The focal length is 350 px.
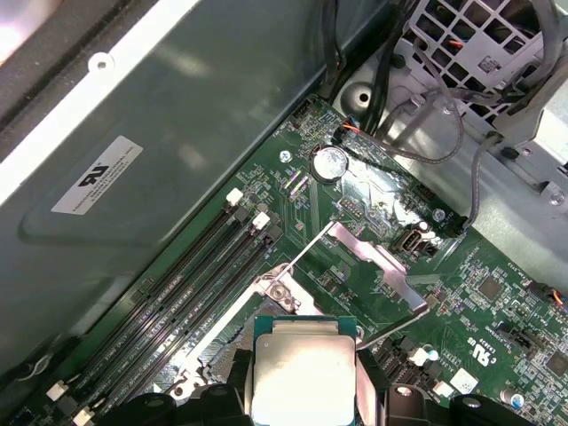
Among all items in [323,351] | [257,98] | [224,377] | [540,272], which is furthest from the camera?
[540,272]

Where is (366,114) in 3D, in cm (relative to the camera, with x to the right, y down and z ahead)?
(5.5, -6.8, 23.3)

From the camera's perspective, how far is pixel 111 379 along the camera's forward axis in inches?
7.95

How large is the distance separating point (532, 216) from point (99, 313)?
27.9 cm

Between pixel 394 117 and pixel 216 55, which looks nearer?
pixel 216 55

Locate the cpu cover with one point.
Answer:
[389,270]

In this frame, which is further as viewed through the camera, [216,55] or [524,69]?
[524,69]

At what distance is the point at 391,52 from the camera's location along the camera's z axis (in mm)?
236

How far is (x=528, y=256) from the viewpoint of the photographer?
22.5 centimetres

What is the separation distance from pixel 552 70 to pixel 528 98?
14mm

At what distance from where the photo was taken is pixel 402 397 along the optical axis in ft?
0.341

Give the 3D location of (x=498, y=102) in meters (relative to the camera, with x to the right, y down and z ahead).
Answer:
(0.123, -0.066, 0.199)

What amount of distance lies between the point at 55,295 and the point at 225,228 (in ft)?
0.308

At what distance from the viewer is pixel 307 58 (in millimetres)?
182

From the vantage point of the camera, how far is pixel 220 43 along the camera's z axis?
10.7 centimetres

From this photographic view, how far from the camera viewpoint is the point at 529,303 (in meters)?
0.210

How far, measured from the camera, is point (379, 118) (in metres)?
0.232

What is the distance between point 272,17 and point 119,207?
89mm
